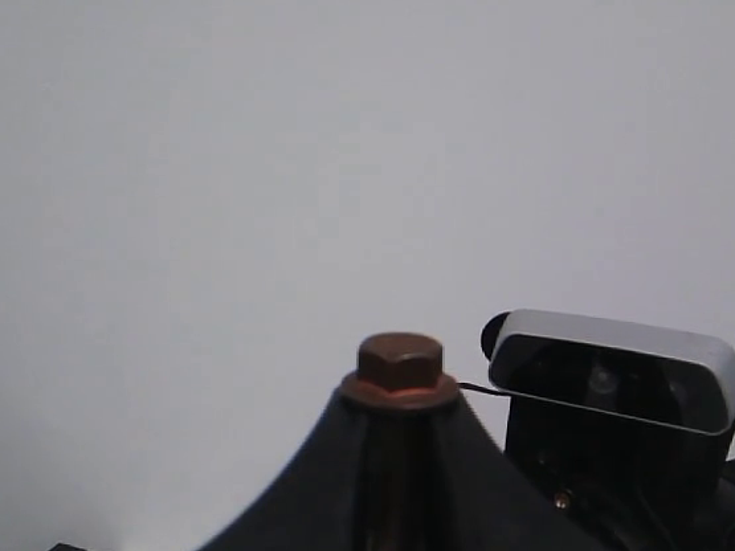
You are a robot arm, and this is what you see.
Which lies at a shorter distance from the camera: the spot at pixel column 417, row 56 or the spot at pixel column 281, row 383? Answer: The spot at pixel column 417, row 56.
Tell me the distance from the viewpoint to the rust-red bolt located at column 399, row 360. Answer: 0.104 m.
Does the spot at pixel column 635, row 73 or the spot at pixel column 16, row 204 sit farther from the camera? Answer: The spot at pixel column 16, row 204.
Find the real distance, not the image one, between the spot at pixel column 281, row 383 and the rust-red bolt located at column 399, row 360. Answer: 0.583 m.
